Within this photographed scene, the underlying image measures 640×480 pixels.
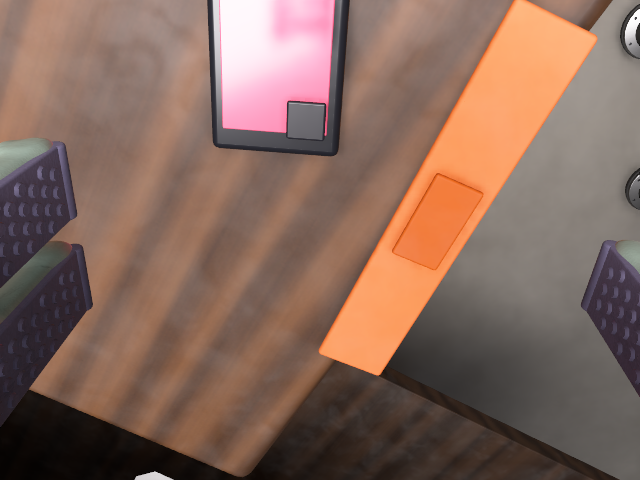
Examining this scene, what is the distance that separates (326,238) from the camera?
0.365m

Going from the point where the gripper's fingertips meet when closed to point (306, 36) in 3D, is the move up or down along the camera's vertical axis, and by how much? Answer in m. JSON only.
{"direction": "up", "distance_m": 0.109}

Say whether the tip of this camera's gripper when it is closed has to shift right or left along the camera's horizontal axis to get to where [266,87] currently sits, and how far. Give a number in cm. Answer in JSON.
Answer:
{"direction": "left", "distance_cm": 3.3}

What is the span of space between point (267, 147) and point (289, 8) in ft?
0.254

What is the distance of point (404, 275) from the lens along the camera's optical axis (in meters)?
0.367

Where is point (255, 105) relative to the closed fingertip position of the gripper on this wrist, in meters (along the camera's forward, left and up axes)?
(0.182, 0.039, 0.078)

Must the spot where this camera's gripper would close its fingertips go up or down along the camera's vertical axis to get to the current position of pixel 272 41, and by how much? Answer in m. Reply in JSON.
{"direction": "up", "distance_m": 0.108}

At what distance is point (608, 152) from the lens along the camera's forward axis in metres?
1.057

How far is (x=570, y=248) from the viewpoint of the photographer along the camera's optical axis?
1.160 m

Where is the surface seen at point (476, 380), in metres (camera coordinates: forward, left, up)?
(1.347, -0.376, -0.337)

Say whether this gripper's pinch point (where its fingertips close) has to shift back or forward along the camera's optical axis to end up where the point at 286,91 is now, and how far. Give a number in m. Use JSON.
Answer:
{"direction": "forward", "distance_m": 0.177}

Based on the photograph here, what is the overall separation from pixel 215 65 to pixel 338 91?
69 millimetres

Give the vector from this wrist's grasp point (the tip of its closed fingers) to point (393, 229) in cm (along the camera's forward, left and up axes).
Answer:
(21.9, -4.3, 0.9)

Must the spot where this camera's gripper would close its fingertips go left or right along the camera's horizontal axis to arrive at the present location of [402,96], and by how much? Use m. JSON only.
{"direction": "right", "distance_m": 0.044}

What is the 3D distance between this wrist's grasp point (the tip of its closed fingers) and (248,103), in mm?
202

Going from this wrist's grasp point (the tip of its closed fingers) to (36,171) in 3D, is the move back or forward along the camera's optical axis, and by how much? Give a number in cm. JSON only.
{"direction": "back", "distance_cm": 2.0}

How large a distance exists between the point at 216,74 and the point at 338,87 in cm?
6.8

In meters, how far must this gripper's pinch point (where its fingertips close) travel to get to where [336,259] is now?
0.240

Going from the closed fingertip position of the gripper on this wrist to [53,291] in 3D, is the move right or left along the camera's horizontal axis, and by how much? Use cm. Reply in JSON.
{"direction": "left", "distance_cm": 6.2}

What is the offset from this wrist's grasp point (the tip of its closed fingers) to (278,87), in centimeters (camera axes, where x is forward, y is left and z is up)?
(17.6, 2.6, 8.6)
